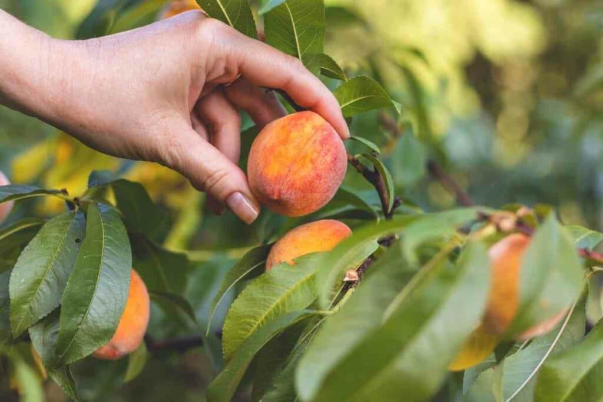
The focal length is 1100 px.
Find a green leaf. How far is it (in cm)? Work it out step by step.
Pixel: (95, 286)
Endpoints: (77, 359), (113, 209)
Size in pixels = √((113 - 77)² + (359 - 209)²) = 154 px
Real size ≈ 9.8 cm
Distance from the camera = focal length · real size / size in pixels = 1100 · 9.8 / 154 = 70.0 cm
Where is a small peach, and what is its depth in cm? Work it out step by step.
Pixel: (297, 165)
Endpoints: (271, 209), (322, 118)
Size in pixels = √((322 - 271)² + (209 - 118)²) = 104 px
Real size ≈ 6.8 cm
Distance from the camera = focal length · real size / size in pixels = 1100 · 6.8 / 104 = 71.9 cm
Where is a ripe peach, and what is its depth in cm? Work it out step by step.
Pixel: (510, 287)
Endpoints: (503, 239), (519, 339)
Size in pixels = √((519 - 503)² + (339 - 239)²) = 101 px
Real size ≈ 5.2 cm
Distance from the camera = focal length · real size / size in pixels = 1100 · 5.2 / 101 = 56.6 cm
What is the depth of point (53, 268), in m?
0.722
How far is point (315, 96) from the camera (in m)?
0.729
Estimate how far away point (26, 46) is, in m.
0.741
